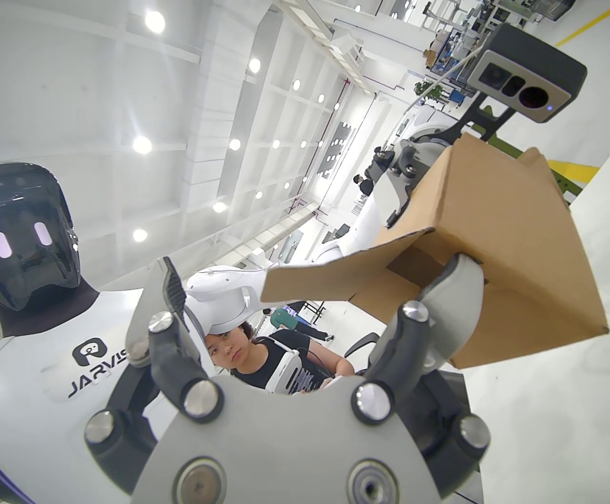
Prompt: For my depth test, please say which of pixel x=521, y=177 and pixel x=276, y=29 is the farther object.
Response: pixel x=276, y=29

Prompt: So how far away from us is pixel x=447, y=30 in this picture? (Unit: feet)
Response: 8.5

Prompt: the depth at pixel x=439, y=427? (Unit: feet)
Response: 0.2

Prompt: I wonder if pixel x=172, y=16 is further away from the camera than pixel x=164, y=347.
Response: yep

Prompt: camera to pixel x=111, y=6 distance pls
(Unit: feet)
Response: 7.0

